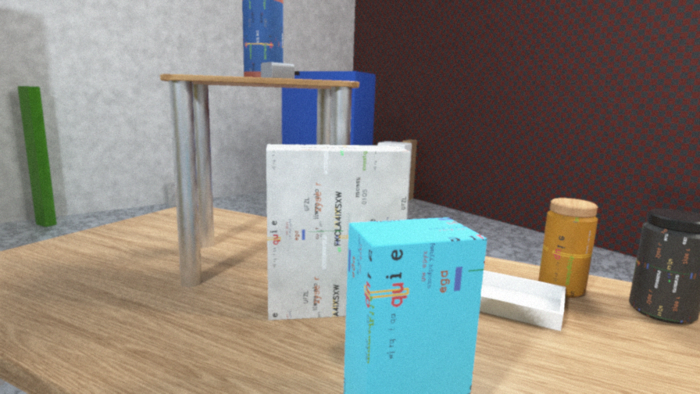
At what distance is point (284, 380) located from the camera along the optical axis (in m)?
0.432

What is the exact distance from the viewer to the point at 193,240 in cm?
62.2

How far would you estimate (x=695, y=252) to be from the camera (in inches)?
21.33

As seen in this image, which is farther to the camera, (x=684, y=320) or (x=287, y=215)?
(x=684, y=320)

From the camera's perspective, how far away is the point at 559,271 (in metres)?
0.630

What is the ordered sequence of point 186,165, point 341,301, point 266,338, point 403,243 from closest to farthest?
point 403,243 < point 266,338 < point 341,301 < point 186,165

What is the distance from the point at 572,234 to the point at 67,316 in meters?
0.678

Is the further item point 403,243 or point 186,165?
point 186,165

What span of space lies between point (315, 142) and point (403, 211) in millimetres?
2047

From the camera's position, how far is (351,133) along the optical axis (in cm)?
242.6

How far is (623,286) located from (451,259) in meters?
0.506

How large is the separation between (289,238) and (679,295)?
1.649 feet

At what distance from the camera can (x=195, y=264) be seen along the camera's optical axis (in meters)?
0.631

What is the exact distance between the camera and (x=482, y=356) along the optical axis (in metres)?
0.483

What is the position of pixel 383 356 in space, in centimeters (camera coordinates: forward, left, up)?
(33.7, -2.6, -12.4)

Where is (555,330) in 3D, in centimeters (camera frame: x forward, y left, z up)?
(54.5, -25.9, -16.7)

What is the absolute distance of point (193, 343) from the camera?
0.491 metres

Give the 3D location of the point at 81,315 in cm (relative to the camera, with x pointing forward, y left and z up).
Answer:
(54.5, 33.7, -14.9)

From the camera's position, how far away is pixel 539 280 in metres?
0.666

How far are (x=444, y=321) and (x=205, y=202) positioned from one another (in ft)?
1.825

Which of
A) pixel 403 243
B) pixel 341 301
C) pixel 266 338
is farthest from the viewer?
pixel 341 301

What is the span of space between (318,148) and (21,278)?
19.69 inches
